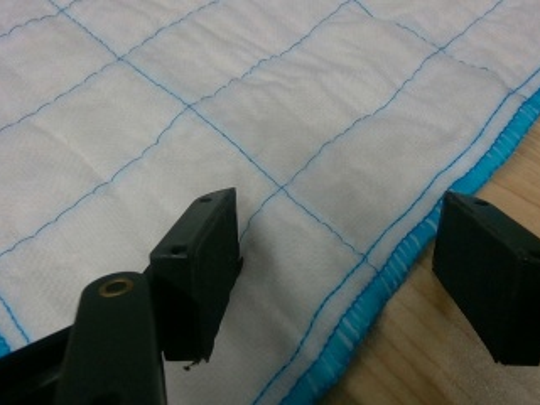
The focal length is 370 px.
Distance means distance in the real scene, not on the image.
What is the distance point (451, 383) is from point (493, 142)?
0.08 meters

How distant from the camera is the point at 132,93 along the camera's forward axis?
14.9 centimetres

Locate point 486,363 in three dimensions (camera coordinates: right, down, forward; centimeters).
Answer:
(5.7, 4.2, 9.1)

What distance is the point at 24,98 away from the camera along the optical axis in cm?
15.3

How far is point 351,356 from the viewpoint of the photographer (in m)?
0.10

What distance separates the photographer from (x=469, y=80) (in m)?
0.14

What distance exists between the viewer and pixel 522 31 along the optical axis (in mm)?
150

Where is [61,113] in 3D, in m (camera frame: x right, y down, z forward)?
(-0.079, -0.034, 0.147)

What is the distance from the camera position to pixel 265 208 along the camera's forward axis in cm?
11.9

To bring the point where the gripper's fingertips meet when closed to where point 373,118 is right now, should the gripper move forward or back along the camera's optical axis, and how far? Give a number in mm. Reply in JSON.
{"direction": "forward", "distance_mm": 22}

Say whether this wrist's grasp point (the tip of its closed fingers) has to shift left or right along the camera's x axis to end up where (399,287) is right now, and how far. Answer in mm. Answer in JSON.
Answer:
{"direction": "right", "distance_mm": 19}

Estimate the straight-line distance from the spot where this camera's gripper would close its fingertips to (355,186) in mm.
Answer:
18

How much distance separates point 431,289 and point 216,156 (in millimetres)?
82

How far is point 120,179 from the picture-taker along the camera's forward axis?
129 mm

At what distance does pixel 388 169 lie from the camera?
123 mm

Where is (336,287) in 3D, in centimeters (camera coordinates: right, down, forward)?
(1.9, 2.4, 10.4)

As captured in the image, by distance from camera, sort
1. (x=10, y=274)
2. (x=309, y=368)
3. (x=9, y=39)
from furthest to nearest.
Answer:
(x=9, y=39)
(x=10, y=274)
(x=309, y=368)

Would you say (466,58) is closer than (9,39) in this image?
Yes

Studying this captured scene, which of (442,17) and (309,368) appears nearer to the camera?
(309,368)

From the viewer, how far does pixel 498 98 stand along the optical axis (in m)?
0.13

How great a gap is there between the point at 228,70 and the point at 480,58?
104mm

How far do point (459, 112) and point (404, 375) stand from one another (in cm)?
9.6

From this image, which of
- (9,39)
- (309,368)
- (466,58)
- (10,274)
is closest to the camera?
(309,368)

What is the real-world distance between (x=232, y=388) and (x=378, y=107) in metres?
0.11

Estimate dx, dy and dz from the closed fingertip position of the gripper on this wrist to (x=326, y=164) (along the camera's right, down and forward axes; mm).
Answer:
(1, -20, 15)

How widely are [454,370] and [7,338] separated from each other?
0.394ft

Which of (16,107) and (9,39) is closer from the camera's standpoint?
(16,107)
